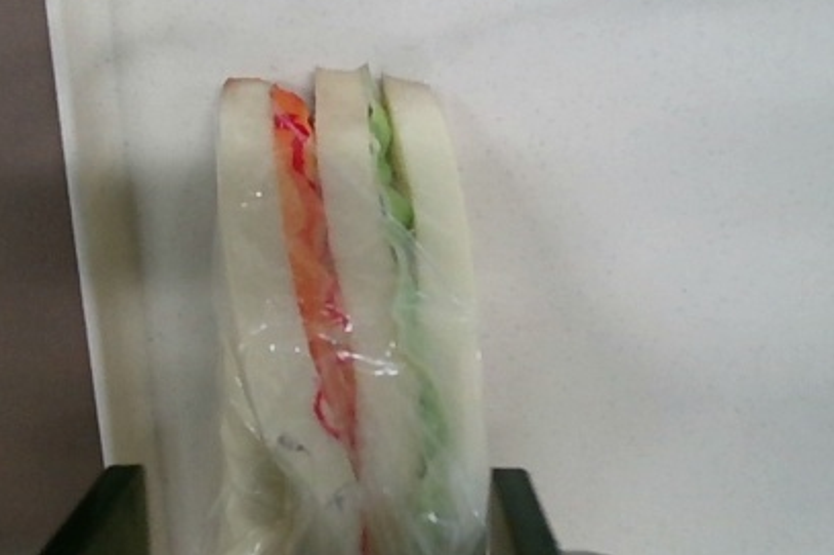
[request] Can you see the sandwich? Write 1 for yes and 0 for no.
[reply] 1
